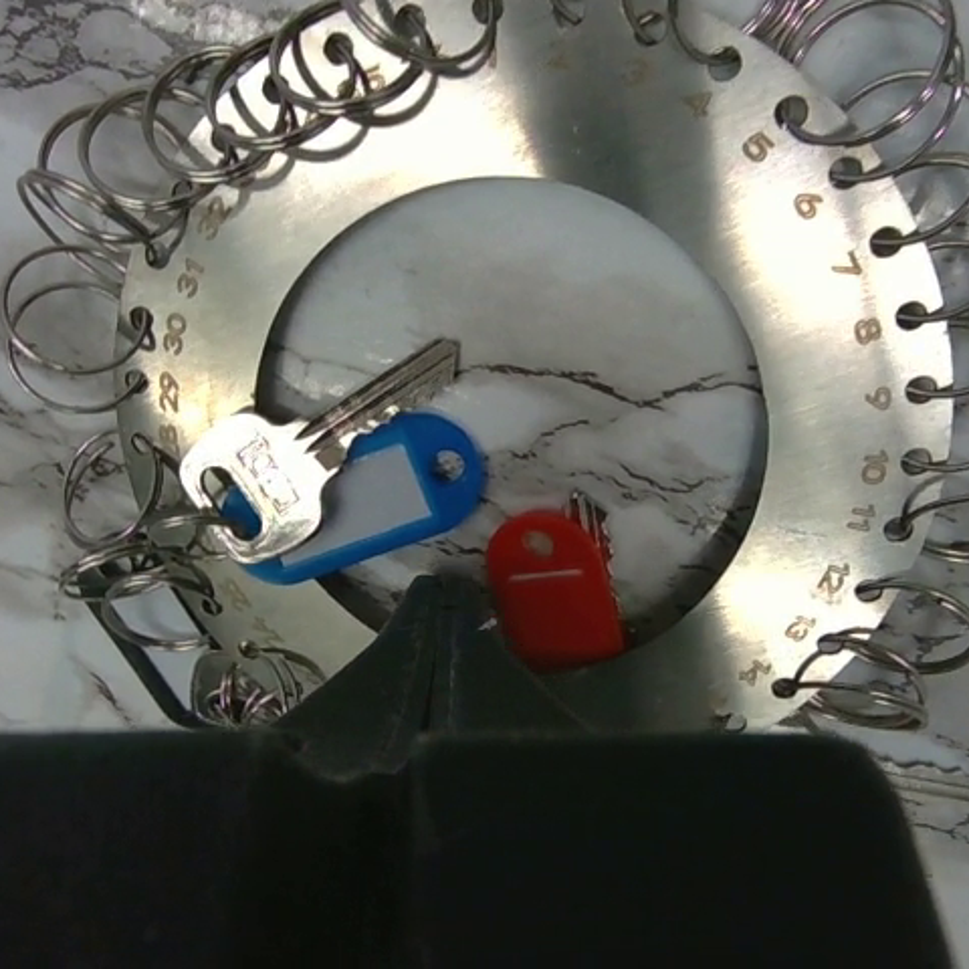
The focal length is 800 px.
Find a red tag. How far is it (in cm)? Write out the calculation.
Location: (550, 584)
Endpoints: (534, 511), (572, 668)
Apparent size = √((572 − 534)² + (668 − 511)²) = 162 px
Actual size ≈ 3.1 cm
Distance from the camera = focal length × actual size ÷ apparent size = 800 × 3.1 ÷ 162 = 15.3 cm
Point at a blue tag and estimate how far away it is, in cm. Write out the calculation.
Location: (412, 479)
Endpoints: (252, 573), (473, 443)
Apparent size = √((473 − 252)² + (573 − 443)²) = 256 px
Actual size ≈ 4.8 cm
Distance from the camera = focal length × actual size ÷ apparent size = 800 × 4.8 ÷ 256 = 15.0 cm
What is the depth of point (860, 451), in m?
0.12
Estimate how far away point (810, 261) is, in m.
0.12
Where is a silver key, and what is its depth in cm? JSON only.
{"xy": [281, 465], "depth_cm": 13.9}
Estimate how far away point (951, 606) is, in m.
0.14
